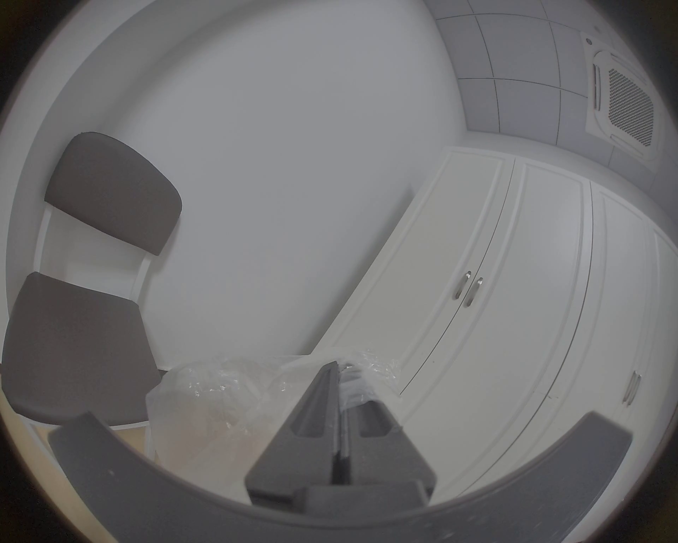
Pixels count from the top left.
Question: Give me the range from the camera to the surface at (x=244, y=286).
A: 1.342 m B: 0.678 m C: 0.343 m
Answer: B

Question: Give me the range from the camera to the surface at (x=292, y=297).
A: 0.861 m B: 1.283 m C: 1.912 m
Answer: A

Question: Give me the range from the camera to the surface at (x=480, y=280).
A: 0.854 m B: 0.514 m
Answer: B

